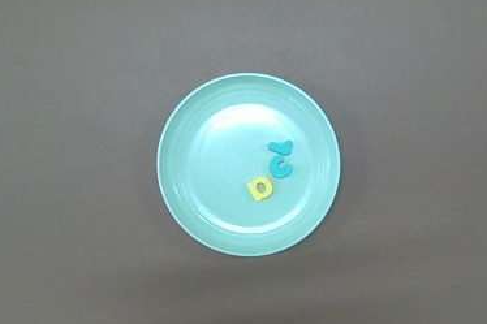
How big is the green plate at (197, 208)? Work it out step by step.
Actual size ≈ 19.8 cm
Edge pixels: (156, 165), (340, 165)
Size in the image = 340 - 156 = 184 px
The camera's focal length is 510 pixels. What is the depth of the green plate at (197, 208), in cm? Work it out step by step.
Depth = focal length * actual size / size in the image = 510 * 19.8 / 184 = 54.9 cm
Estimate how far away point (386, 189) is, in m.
0.57
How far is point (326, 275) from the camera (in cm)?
58.7
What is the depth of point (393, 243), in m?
0.58
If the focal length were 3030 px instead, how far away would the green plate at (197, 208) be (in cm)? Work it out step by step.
Depth = focal length * actual size / size in the image = 3030 * 19.8 / 184 = 326.1 cm
